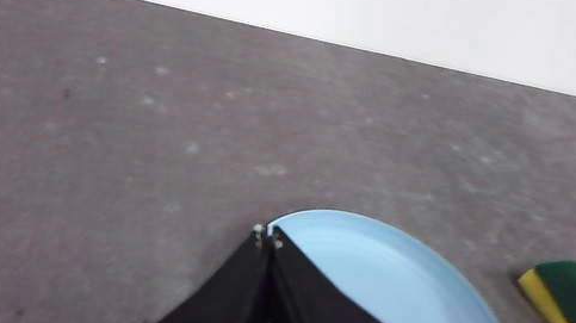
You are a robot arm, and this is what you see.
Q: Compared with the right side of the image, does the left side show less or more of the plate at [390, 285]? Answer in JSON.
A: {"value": "less"}
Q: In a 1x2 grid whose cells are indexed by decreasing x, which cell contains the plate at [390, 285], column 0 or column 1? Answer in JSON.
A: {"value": "column 0"}
